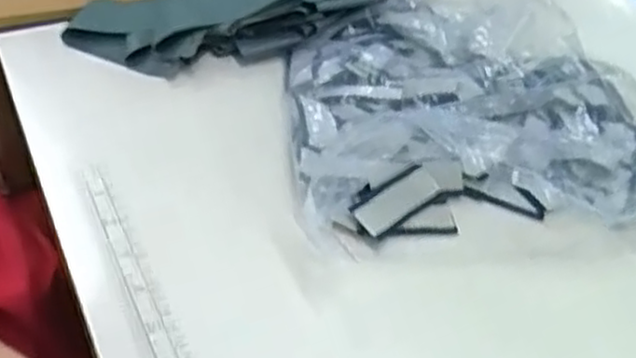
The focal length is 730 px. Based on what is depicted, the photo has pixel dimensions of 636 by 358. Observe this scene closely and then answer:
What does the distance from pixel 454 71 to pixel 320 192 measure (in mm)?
146

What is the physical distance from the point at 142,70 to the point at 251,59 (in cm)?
7.9

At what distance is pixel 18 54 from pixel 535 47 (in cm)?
38.0

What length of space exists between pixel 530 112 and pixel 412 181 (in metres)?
0.094

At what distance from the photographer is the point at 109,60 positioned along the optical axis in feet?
1.740

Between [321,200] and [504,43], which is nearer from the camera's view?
[321,200]

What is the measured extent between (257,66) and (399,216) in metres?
0.180

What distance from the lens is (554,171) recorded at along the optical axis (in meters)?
0.443

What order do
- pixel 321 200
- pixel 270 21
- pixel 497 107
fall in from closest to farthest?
pixel 321 200 → pixel 497 107 → pixel 270 21

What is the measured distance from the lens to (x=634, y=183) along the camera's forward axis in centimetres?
43.4

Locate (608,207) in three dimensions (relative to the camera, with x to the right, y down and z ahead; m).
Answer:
(0.173, 0.017, 0.435)

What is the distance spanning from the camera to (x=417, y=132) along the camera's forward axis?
17.77 inches

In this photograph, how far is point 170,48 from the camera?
51.2 centimetres

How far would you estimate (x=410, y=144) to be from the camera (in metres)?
0.446

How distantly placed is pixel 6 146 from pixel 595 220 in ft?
1.477

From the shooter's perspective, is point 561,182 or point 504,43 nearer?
point 561,182

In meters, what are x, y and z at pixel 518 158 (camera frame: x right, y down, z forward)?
(0.123, -0.013, 0.446)

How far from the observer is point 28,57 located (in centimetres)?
52.8

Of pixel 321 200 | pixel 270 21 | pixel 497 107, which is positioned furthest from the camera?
pixel 270 21

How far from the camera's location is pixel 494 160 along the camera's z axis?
1.466 ft

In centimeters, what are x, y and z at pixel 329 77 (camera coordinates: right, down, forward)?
(0.8, -6.9, 49.9)

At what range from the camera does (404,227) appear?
0.417 meters

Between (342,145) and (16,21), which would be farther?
(16,21)
